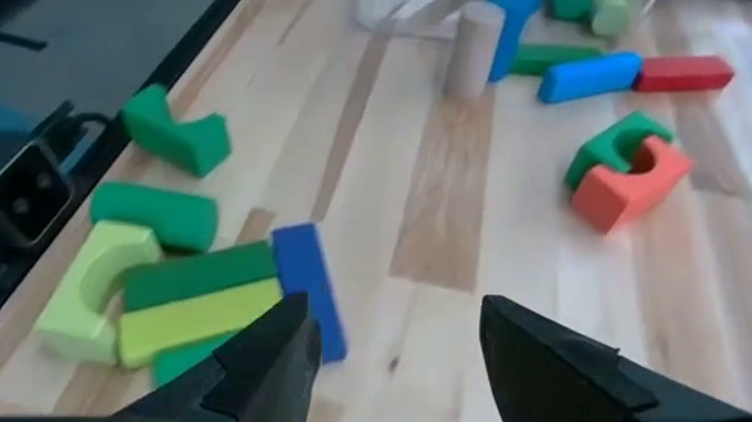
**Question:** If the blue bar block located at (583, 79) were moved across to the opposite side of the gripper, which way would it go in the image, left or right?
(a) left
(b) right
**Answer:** (a) left

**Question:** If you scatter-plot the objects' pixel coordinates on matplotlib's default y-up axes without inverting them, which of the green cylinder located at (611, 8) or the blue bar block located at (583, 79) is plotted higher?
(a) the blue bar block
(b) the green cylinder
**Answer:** (a) the blue bar block

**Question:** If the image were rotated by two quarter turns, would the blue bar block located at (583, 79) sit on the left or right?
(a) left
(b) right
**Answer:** (a) left

